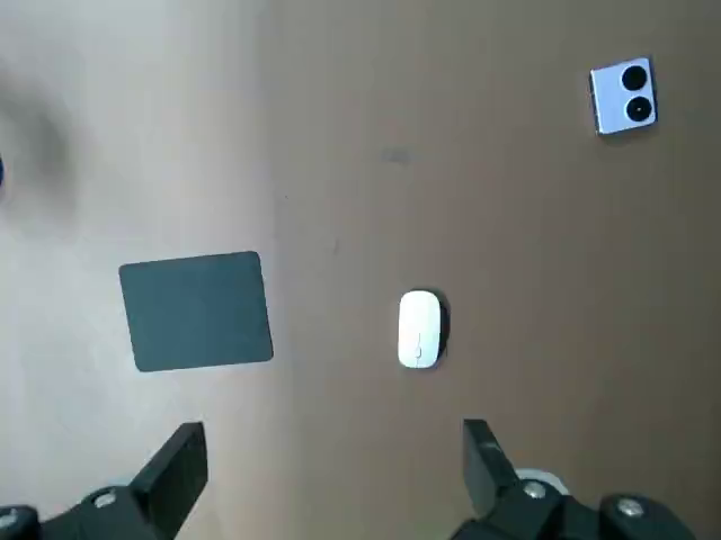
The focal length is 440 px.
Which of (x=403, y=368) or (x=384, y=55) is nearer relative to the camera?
(x=384, y=55)

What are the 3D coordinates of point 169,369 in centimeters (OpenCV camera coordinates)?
(-28.5, 14.5, 64.3)

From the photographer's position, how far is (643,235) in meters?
0.601

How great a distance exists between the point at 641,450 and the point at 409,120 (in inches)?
23.10

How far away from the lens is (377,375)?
2.088 feet

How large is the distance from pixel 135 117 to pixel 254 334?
1.133 ft

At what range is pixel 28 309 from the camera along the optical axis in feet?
2.092

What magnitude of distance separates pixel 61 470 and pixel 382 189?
65.1 centimetres

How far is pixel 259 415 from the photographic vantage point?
648 mm

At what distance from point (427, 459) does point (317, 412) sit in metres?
0.180

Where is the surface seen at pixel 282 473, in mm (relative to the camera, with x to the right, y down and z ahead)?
(-121, 306, 658)

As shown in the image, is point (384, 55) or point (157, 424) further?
point (157, 424)

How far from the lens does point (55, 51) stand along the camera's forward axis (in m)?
0.593

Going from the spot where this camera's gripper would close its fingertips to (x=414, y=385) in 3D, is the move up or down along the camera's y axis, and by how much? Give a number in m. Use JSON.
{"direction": "down", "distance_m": 0.111}

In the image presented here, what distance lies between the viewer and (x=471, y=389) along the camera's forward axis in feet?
2.084

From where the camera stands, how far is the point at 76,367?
2.122 feet

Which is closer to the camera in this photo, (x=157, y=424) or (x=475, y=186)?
(x=475, y=186)

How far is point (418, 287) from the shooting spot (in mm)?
619

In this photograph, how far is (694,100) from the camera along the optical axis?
0.579 m

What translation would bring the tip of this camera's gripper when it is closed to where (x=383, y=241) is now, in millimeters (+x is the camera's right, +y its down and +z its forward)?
(39, -98, 457)

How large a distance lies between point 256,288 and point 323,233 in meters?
0.125

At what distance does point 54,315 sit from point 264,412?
1.116 ft

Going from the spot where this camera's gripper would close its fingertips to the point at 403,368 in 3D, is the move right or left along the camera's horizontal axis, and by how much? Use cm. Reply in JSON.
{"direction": "right", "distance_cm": 6.9}

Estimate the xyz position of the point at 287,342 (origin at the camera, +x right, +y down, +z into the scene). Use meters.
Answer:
(-0.108, 0.103, 0.633)

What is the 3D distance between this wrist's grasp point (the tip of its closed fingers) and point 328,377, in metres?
0.495
